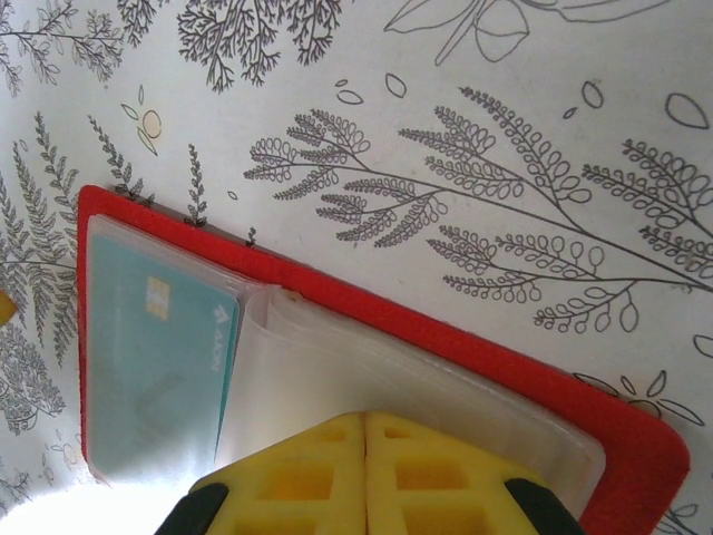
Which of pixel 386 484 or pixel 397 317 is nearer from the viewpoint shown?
pixel 386 484

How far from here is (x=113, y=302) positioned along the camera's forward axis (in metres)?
0.125

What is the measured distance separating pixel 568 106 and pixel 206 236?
0.085 meters

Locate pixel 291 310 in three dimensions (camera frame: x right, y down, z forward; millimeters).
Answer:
(-15, 10, 99)

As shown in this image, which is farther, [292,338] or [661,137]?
[292,338]

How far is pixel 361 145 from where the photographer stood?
9.0cm

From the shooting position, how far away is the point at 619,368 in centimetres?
7.5

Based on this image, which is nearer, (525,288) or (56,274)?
(525,288)

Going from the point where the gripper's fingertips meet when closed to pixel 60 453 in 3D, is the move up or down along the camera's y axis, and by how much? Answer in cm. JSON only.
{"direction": "down", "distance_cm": 4.3}

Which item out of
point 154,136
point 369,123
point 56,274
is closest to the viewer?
point 369,123

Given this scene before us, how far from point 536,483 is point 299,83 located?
3.42 inches

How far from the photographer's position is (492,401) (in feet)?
0.267

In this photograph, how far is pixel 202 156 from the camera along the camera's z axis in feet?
0.365

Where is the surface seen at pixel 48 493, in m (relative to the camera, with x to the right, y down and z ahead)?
(-0.141, 0.102, 0.194)

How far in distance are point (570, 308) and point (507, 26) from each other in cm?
5.0

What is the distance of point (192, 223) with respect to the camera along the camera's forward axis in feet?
0.386

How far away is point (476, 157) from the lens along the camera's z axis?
8.0 centimetres

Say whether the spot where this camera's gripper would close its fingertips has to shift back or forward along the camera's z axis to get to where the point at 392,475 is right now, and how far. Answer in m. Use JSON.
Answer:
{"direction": "back", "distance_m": 0.027}

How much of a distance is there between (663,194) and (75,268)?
0.551 feet

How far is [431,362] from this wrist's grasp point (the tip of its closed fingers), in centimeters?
2.2

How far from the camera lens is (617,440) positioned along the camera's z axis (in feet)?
0.244

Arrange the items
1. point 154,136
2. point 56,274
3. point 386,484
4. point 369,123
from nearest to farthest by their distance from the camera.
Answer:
point 386,484 < point 369,123 < point 154,136 < point 56,274

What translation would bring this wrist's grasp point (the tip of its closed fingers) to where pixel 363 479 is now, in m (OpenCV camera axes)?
(-0.001, -0.004, -0.029)

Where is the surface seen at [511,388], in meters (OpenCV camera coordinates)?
(0.029, 0.023, 0.082)

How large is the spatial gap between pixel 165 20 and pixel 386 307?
0.091 metres

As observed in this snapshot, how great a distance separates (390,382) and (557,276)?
39 millimetres

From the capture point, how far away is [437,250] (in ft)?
0.284
